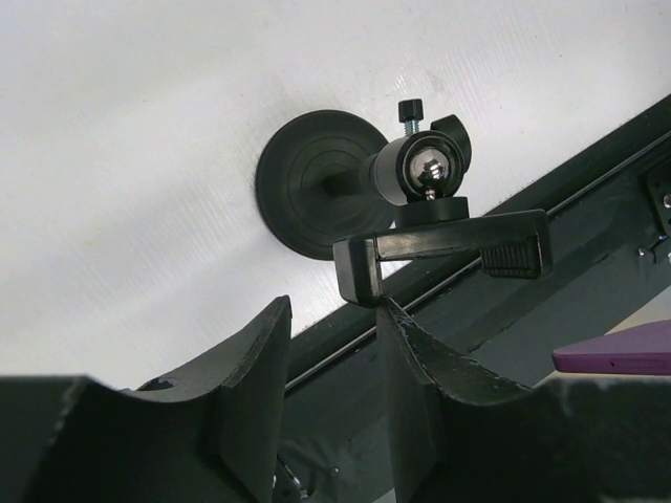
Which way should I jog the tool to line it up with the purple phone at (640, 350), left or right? Right.
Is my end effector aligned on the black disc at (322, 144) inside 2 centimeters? Nope.
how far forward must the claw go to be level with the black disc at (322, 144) 173 millimeters.
